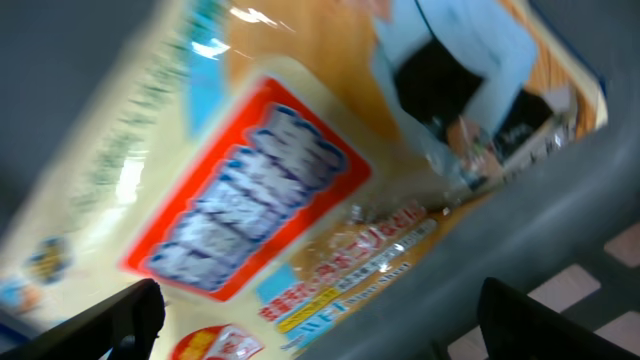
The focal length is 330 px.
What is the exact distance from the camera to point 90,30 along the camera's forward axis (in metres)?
0.116

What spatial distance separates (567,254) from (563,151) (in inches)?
1.59

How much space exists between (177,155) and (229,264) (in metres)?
0.043

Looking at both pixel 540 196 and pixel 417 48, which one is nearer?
pixel 417 48

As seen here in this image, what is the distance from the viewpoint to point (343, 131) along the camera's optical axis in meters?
0.097

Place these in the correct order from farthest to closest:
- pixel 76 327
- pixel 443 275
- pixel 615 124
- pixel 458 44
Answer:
pixel 443 275 > pixel 615 124 > pixel 458 44 > pixel 76 327

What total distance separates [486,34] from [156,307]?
0.120 metres

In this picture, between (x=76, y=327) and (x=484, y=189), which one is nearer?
(x=76, y=327)

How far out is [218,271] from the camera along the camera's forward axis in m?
0.119

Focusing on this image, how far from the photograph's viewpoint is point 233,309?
0.415 ft

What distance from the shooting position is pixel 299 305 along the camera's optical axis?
12.4 centimetres

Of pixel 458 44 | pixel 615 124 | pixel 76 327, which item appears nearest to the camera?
pixel 76 327

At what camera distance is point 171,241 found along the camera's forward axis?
0.370 feet

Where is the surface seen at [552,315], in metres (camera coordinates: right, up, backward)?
(0.051, -0.029, -0.070)

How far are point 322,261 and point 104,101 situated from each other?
10.3cm

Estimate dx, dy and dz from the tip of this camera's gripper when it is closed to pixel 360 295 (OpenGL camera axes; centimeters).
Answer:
(1.6, -1.0, -2.7)

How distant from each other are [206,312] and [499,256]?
12.4cm

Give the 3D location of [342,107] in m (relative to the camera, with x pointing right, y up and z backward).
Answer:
(0.006, 0.021, -0.094)

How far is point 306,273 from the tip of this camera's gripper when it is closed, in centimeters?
2.4

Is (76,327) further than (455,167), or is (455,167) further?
(455,167)

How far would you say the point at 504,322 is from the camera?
0.268 feet

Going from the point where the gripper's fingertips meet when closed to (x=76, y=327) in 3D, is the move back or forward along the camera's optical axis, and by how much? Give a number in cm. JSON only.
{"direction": "back", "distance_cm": 3.0}

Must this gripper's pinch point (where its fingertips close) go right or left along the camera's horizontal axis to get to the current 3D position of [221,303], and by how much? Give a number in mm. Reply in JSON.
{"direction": "left", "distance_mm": 37}

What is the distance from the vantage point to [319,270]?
117 millimetres

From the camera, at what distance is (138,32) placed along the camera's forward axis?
115 mm

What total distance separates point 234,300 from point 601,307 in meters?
0.130

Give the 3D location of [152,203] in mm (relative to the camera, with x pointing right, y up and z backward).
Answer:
(-56, -8, -108)
